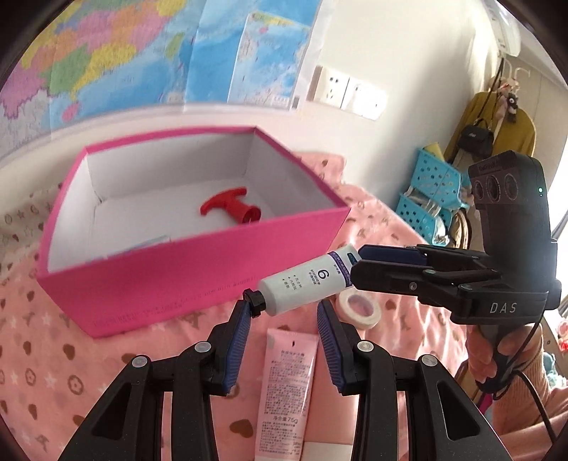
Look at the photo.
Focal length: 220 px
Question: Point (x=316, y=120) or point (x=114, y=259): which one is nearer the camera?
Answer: Point (x=114, y=259) is nearer the lens.

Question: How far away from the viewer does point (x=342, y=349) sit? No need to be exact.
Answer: 0.08 m, roughly.

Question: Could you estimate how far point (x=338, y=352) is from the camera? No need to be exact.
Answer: 0.08 m or so.

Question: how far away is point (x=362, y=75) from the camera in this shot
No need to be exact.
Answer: Roughly 0.37 m.

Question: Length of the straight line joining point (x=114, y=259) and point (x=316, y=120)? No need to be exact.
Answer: Looks like 0.47 m.

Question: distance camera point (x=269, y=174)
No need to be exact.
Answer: Roughly 0.33 m from the viewpoint.

